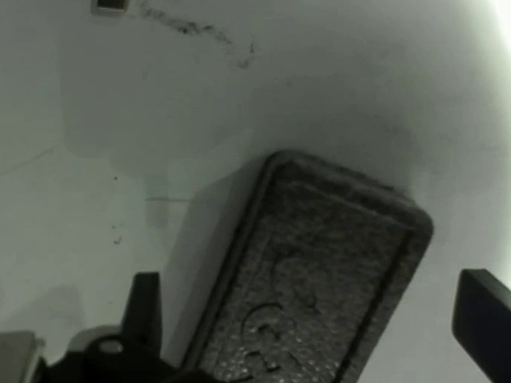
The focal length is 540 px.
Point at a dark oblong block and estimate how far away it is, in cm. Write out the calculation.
Position in the image: (310, 278)
Edge pixels: (228, 249), (385, 328)
Size in pixels = √((385 - 228)² + (328 - 249)²) = 176 px
Actual size ≈ 5.8 cm
Distance = focal length × actual size / size in pixels = 540 × 5.8 / 176 = 17.8 cm
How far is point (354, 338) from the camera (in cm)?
18.0
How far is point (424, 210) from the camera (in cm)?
17.5
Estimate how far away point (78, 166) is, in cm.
19.6
